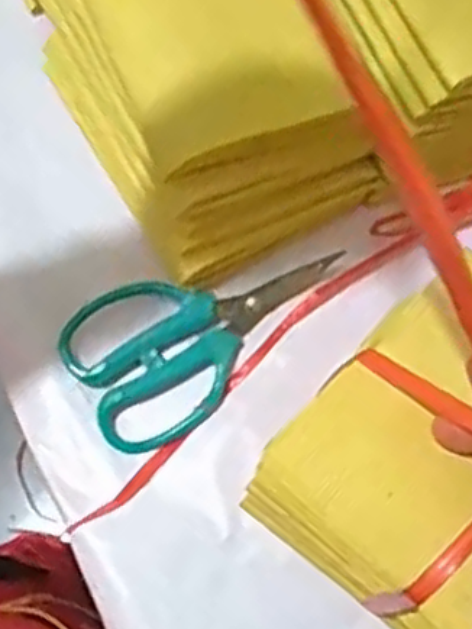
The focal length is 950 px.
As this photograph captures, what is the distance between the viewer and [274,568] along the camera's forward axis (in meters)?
0.48

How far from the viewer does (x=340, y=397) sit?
36.5 cm

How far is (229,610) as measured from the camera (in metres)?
0.47

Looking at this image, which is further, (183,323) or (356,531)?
(183,323)

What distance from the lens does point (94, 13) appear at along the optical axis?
0.47 metres

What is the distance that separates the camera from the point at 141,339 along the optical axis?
0.50 m

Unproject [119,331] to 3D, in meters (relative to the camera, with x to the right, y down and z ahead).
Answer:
(-0.061, 0.009, 0.501)

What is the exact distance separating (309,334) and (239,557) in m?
0.12

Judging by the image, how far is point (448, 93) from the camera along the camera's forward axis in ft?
1.45

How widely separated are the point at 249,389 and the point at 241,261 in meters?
0.07

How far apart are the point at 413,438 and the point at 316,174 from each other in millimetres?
176

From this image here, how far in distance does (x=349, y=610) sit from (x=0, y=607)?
0.19 metres

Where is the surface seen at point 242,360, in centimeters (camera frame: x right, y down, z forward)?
(0.3, 2.5, 50.6)

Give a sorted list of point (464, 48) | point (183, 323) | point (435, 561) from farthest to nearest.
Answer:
point (183, 323), point (464, 48), point (435, 561)

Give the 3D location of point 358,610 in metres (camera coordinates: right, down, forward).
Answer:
(0.062, 0.150, 0.476)

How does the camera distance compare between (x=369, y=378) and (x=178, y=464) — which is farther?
(x=178, y=464)

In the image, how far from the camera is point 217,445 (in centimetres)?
49.6

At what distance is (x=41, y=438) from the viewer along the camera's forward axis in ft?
1.62

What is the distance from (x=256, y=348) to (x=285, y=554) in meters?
0.11

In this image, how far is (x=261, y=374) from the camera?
506 mm

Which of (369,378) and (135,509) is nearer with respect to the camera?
(369,378)

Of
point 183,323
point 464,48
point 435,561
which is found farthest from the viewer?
point 183,323

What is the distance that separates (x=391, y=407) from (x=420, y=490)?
0.03m
